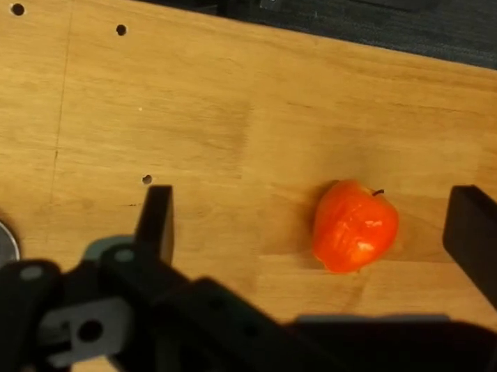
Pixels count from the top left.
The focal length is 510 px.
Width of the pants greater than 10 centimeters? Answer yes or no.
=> pants not visible
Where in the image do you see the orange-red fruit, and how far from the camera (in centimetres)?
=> (356, 226), 45 centimeters
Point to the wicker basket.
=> wicker basket not found
